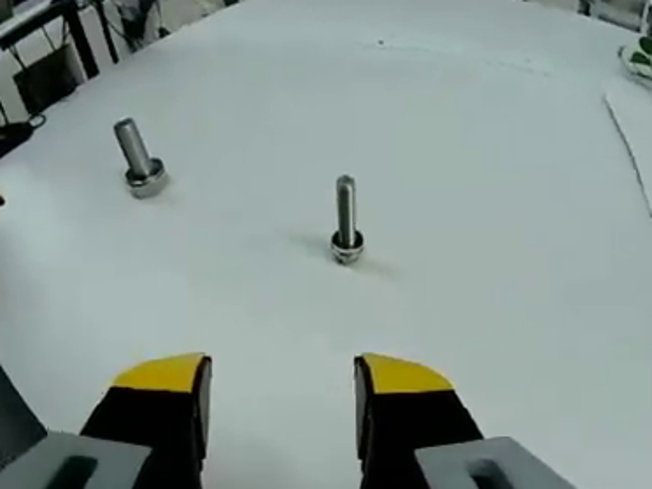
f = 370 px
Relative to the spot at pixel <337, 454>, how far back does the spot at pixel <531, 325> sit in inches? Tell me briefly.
Approximately 1.4 in.
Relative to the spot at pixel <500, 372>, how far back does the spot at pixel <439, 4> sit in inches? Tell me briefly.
Approximately 19.2 in.
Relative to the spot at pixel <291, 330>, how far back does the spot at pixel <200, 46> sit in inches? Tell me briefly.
Approximately 14.4 in.
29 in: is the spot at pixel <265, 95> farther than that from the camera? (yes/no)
no
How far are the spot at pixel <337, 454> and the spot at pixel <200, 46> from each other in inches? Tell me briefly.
About 25.8 in, straight-line.
